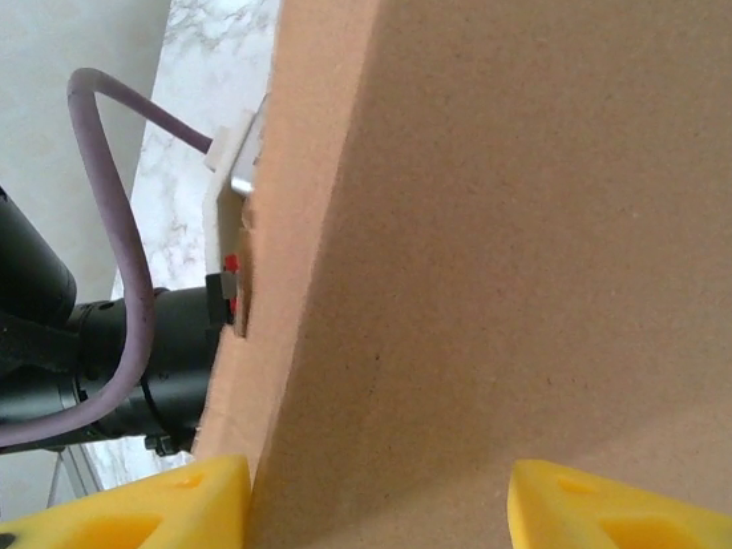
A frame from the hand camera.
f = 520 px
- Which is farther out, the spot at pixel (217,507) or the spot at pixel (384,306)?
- the spot at pixel (384,306)
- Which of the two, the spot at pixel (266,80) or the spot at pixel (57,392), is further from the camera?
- the spot at pixel (266,80)
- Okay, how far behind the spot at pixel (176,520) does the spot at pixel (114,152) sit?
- roughly 48.4 cm
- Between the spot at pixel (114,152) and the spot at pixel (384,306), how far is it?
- roughly 53.3 cm
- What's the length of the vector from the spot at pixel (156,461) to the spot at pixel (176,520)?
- roughly 43.7 cm
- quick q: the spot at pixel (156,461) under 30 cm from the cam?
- no
